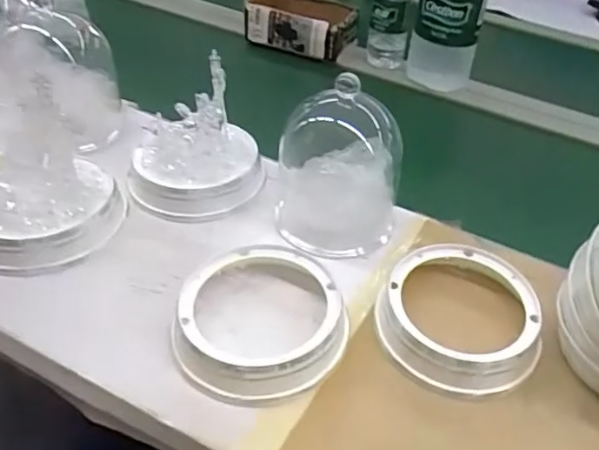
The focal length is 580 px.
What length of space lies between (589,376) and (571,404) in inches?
1.11

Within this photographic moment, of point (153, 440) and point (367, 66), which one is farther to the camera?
point (367, 66)

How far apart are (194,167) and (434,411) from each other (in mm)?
358

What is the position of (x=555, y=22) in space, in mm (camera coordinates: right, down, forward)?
(538, -427, 1151)

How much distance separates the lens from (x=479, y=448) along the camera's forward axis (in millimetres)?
455

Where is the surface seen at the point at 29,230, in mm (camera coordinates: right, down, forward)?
(-246, 3, 570)

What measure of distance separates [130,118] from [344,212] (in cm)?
33.6

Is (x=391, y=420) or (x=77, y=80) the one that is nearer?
(x=391, y=420)

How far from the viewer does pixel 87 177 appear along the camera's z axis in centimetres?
63.5

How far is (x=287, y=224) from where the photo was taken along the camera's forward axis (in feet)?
2.07

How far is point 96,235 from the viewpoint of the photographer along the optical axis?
1.940 feet

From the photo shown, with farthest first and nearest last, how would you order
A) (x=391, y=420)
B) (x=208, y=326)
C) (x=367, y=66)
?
(x=367, y=66) → (x=208, y=326) → (x=391, y=420)

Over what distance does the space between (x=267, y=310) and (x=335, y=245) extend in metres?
0.10

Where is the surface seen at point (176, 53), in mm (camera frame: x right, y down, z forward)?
(-252, -354, 1207)

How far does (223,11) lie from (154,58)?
0.22 metres

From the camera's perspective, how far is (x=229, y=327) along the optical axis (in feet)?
1.79

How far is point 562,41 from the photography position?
97.9 centimetres

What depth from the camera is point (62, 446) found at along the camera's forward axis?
82.0cm

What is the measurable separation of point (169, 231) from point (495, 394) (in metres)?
0.36

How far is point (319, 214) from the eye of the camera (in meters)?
0.60

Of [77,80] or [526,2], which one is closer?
[77,80]

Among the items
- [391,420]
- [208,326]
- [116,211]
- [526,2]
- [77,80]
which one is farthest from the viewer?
[526,2]

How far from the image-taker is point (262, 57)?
983 millimetres
